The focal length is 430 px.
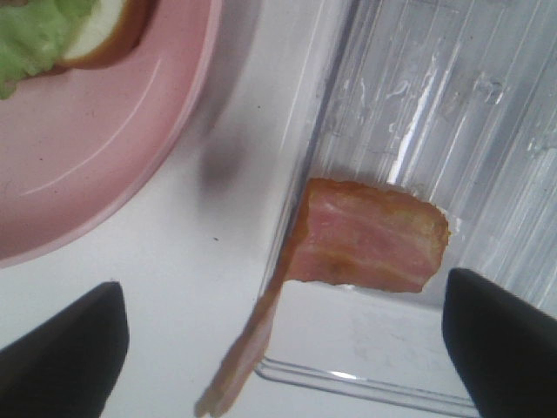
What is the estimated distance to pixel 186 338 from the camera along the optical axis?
7.52 inches

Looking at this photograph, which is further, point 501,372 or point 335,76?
point 335,76

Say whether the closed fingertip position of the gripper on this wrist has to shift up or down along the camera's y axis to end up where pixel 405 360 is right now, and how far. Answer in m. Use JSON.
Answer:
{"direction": "down", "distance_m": 0.029}

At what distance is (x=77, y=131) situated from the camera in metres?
0.15

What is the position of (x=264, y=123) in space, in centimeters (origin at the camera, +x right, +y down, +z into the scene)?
(-0.5, -2.6, 16.0)

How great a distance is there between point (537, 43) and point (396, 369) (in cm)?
12.2

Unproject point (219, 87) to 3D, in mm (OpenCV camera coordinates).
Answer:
(-21, -37, 154)

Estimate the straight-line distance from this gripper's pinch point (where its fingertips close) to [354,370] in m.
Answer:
0.04

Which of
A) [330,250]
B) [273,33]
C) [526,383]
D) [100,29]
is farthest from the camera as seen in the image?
[330,250]

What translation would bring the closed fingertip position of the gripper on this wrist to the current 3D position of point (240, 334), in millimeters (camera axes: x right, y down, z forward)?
(-17, 31, 70)

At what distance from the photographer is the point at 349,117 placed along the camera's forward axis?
0.16 meters

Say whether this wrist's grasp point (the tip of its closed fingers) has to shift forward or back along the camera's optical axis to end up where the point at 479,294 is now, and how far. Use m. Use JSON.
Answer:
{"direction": "back", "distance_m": 0.018}

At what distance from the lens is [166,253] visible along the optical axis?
176 millimetres

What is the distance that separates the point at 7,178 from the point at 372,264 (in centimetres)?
14.0

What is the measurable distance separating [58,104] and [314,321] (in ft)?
0.39

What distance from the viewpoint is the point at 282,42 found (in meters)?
0.15

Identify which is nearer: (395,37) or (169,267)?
(395,37)

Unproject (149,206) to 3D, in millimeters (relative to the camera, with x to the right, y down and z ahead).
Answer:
(-50, 5, 169)

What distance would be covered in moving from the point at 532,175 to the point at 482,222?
25mm

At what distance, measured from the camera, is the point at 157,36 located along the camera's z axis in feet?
0.46

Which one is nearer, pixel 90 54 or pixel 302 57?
pixel 90 54

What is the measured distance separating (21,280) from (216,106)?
0.357 ft

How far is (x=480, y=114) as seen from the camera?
0.522 ft

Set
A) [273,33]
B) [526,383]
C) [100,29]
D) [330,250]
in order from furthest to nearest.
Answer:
[330,250] → [273,33] → [100,29] → [526,383]

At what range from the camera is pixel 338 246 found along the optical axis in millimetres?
172

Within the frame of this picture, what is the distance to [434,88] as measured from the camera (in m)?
0.16
